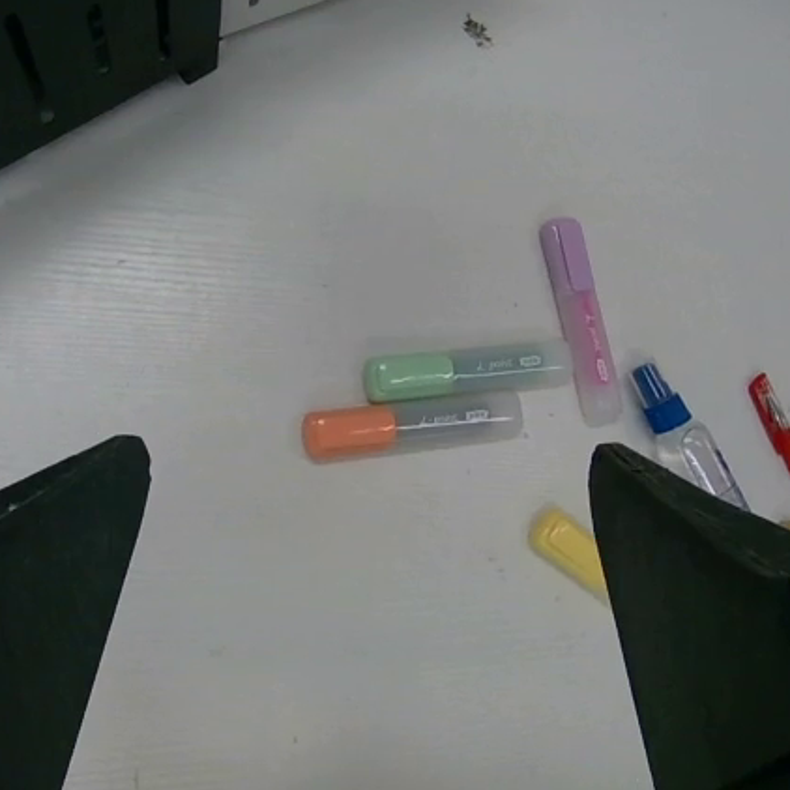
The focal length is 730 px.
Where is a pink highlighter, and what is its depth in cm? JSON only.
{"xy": [562, 238], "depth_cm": 41.4}
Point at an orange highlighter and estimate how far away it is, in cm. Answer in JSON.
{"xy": [409, 425], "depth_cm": 37.8}
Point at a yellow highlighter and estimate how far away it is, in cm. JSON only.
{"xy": [558, 538], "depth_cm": 38.2}
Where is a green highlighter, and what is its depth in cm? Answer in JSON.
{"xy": [517, 367], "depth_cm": 40.1}
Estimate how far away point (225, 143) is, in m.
0.386
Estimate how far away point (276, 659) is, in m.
0.350
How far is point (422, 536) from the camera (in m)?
0.378
